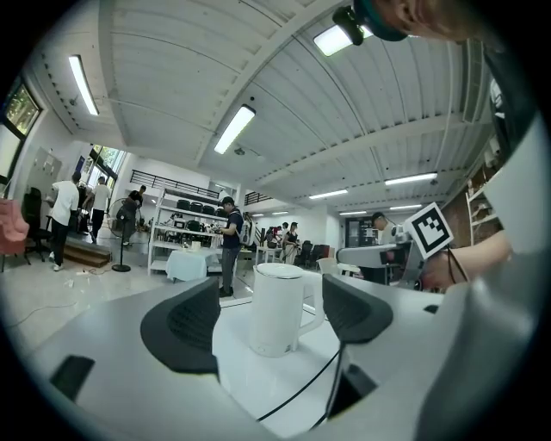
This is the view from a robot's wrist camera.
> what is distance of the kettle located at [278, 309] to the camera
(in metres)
roughly 0.26m
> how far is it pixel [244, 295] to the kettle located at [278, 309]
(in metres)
roughly 2.28m
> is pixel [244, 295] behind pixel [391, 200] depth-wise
nope
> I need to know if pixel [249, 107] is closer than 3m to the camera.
yep
